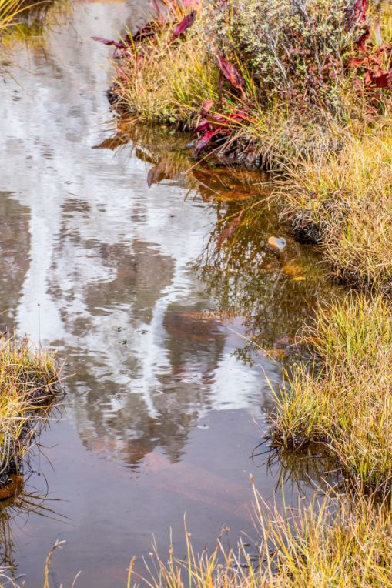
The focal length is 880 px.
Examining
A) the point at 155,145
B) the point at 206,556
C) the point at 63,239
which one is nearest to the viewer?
the point at 206,556

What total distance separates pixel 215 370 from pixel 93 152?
2.73m

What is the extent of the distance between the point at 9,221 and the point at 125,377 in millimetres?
1663

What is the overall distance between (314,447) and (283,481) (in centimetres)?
22

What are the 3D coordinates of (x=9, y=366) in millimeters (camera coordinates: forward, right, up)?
(3493, -733, -285)

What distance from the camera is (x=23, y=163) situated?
5717 mm

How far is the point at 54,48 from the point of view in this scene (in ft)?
25.7

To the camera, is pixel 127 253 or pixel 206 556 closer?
pixel 206 556

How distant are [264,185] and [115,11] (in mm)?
4037

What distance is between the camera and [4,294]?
4297mm

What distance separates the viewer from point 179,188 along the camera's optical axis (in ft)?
18.3

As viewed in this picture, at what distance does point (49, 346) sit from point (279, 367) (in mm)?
987

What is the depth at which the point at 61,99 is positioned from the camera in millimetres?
6822

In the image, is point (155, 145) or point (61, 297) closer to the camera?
point (61, 297)

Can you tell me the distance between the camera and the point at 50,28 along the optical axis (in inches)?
328

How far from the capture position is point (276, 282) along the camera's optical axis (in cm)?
448

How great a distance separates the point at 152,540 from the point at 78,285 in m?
1.84

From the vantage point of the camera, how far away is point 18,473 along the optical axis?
10.4 ft

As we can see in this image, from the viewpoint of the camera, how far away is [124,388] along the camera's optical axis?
3614 millimetres

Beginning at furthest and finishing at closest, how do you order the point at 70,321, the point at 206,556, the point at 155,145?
1. the point at 155,145
2. the point at 70,321
3. the point at 206,556

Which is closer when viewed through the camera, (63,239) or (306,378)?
(306,378)

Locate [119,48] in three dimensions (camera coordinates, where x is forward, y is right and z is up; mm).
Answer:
(7029, -614, 1982)

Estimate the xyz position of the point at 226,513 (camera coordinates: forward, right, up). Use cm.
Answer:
(293, 10, -72)
